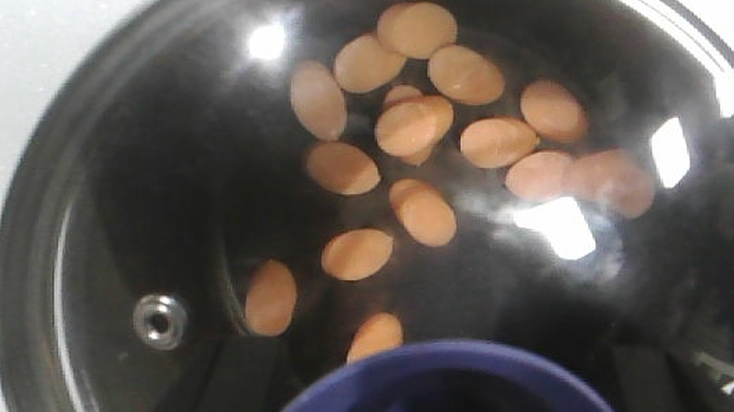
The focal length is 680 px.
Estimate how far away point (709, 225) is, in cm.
19.1
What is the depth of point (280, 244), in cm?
23.3
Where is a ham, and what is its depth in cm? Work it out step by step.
Location: (412, 129)
Endpoints: (390, 155), (434, 96)
Span in the image = sqrt((434 - 390)^2 + (155 - 96)^2) = 74 px
Real span: about 2.4 cm
Depth = focal length * real span / span in the image = 680 * 2.4 / 74 = 22.1 cm
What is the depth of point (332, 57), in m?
0.214
